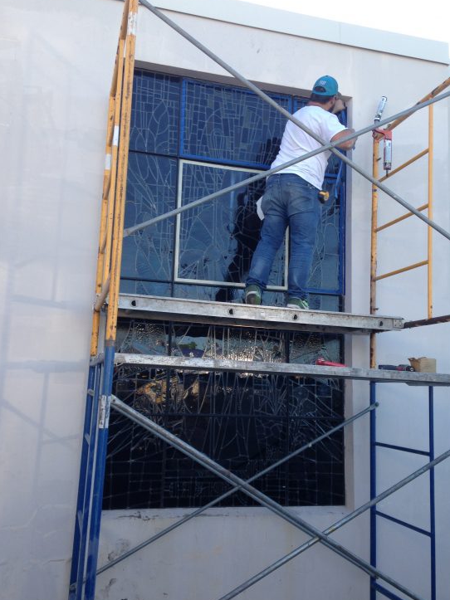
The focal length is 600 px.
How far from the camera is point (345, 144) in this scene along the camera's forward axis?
4419 mm

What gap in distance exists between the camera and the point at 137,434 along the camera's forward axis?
4.56m

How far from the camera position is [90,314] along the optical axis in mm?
4406

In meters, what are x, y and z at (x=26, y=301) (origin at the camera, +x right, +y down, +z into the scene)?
(-1.42, 0.01, 4.33)

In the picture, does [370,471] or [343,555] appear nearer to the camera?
[343,555]

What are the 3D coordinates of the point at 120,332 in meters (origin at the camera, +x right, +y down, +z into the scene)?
(-0.79, 0.25, 4.61)

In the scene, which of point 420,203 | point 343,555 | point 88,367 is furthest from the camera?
point 420,203

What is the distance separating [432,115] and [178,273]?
8.51ft

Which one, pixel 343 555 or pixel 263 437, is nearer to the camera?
pixel 343 555

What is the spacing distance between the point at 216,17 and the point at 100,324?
8.77 feet

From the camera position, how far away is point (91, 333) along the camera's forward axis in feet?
14.3

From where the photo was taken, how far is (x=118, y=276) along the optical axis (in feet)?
10.4

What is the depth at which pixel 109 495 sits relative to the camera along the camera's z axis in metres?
4.43

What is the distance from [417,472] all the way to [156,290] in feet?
7.67

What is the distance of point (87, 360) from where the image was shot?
14.3 ft

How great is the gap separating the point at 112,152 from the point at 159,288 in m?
1.44

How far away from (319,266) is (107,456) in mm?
2319

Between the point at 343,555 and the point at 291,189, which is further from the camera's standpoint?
the point at 291,189

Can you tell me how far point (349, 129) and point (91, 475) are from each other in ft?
9.88

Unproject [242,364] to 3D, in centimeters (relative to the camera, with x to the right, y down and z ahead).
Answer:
(10, 37, 345)

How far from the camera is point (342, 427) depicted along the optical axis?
491 centimetres

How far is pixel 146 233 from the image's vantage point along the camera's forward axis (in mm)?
4846

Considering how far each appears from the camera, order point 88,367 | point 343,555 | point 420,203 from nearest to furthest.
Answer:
point 343,555
point 88,367
point 420,203
